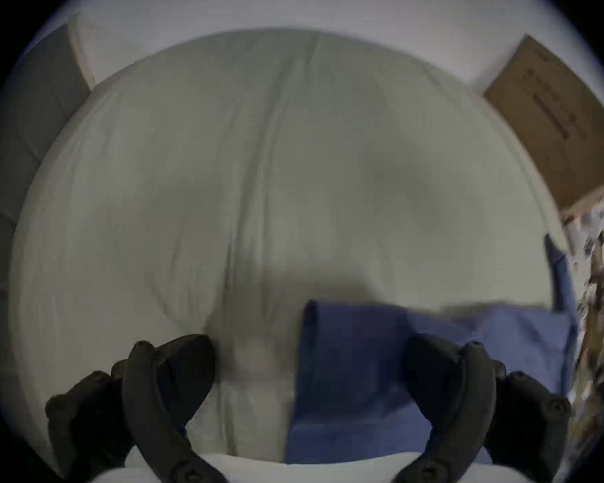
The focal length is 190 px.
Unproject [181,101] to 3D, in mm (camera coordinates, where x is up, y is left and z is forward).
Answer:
(119, 102, 115)

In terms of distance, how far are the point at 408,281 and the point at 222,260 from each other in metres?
0.087

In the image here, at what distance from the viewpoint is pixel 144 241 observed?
78 millimetres

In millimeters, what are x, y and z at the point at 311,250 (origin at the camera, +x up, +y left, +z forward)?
(-4, -4, 85)

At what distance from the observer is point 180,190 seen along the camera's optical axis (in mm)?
89

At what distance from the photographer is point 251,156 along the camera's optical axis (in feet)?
0.324

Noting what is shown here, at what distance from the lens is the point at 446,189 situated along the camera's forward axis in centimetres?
10.8

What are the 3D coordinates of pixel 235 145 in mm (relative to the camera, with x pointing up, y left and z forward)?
(56, 39, 101)

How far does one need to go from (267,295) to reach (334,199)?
0.056m

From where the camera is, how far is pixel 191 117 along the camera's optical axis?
108 mm

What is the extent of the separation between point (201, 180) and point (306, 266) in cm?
7.0

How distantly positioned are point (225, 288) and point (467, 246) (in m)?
0.141

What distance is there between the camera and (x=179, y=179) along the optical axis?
0.298ft

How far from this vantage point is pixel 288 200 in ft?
0.301

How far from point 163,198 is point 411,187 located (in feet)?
0.467

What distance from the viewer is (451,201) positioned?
0.105 m

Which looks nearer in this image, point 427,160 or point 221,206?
point 221,206

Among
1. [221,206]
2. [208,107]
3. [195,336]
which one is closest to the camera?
[195,336]

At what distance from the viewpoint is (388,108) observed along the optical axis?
0.434ft

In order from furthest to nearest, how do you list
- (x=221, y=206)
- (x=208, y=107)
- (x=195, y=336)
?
(x=208, y=107)
(x=221, y=206)
(x=195, y=336)

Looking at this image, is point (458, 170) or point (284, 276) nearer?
point (284, 276)

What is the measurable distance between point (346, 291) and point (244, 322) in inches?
1.77

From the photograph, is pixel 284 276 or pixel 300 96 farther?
pixel 300 96
